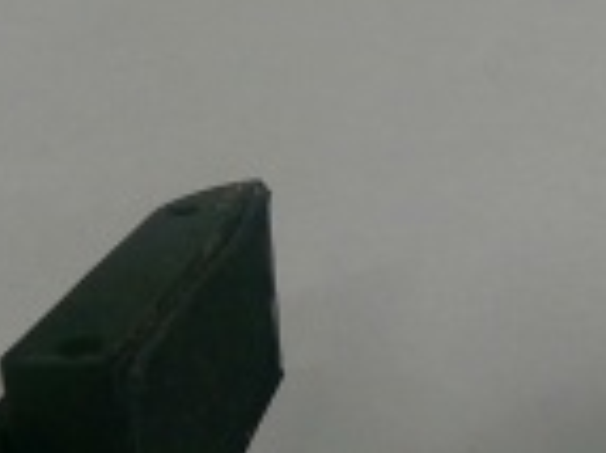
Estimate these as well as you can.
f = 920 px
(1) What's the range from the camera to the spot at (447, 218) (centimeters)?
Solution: 19.1 cm
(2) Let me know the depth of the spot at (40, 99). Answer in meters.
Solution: 0.220 m
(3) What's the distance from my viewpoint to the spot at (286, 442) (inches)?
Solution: 6.4 in
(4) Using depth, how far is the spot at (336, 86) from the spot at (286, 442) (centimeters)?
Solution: 9.0 cm
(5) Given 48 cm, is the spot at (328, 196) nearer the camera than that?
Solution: yes
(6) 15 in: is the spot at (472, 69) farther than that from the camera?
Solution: no
